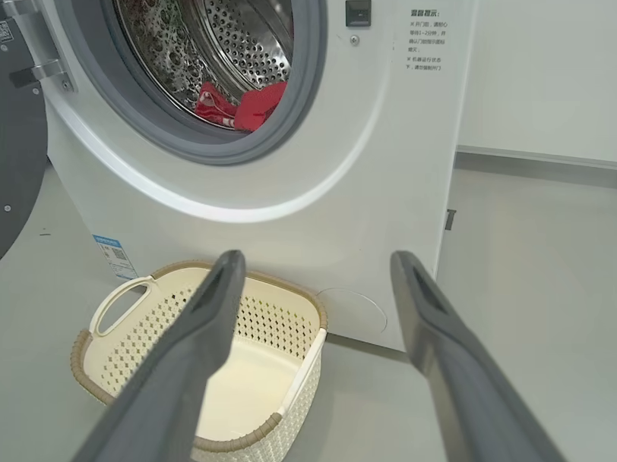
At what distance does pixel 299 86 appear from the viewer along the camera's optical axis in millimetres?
376

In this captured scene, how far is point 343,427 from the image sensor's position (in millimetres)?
479

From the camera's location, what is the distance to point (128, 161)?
1.709 ft

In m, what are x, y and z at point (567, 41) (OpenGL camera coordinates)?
(0.519, 0.381, -0.759)

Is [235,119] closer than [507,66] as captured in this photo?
Yes

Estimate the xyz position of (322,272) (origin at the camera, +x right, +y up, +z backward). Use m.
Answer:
(0.018, -0.056, -0.495)

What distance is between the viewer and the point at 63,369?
0.58 meters

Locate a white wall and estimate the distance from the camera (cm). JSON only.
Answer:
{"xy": [615, 55], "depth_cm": 74.1}

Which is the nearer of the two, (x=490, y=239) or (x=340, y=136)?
(x=340, y=136)

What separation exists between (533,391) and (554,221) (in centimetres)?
46.1

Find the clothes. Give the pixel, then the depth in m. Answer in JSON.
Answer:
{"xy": [250, 108], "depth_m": 0.482}

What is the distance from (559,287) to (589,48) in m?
0.49

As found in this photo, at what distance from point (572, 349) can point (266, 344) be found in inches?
18.55

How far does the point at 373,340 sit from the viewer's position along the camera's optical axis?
0.55 meters

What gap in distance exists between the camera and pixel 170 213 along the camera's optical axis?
1.722 feet

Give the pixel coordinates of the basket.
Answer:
(121, 312)

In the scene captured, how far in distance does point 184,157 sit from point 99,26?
185 millimetres

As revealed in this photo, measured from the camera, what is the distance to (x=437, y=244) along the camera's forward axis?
0.41 meters

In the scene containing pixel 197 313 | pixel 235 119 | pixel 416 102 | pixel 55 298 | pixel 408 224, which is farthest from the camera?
pixel 55 298

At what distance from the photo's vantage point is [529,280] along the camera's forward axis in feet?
2.23
